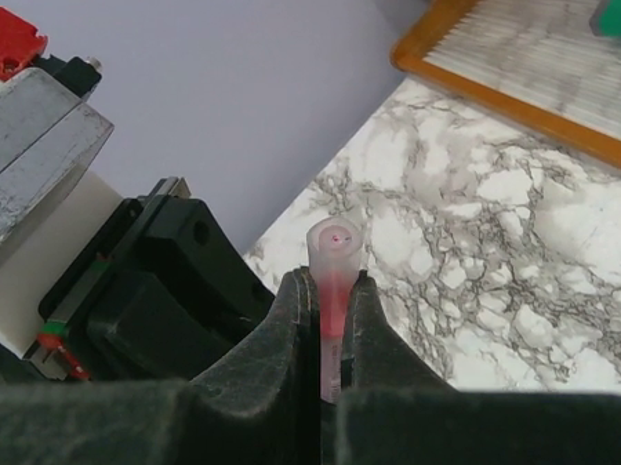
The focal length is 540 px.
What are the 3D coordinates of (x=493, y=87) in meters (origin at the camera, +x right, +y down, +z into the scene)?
(0.192, -0.152, 0.549)

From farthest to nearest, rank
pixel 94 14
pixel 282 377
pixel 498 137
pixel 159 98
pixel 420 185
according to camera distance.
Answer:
pixel 159 98
pixel 94 14
pixel 420 185
pixel 498 137
pixel 282 377

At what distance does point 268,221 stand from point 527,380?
0.47 m

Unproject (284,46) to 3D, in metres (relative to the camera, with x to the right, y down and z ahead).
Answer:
(-0.031, -0.234, 0.679)

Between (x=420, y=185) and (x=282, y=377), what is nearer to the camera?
(x=282, y=377)

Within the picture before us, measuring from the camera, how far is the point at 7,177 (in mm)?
128

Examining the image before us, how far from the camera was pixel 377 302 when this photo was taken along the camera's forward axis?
120 mm

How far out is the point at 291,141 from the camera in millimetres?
733

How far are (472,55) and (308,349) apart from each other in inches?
22.81

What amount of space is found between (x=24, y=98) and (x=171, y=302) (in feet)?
0.24

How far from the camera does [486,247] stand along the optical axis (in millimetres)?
448

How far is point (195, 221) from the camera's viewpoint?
7.49 inches

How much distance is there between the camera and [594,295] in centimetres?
36.2

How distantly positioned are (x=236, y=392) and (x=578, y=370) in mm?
334

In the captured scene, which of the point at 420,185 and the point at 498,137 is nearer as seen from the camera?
the point at 498,137

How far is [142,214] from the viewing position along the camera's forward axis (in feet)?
0.62

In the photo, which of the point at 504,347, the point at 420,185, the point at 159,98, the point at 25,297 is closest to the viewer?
the point at 25,297

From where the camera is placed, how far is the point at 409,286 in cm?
48.4

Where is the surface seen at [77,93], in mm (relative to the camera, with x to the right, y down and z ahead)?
(-63, -38, 151)

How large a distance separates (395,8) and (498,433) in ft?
2.50

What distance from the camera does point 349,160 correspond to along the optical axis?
0.66 meters

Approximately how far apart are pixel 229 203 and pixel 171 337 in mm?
569

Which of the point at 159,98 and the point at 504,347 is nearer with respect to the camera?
the point at 504,347
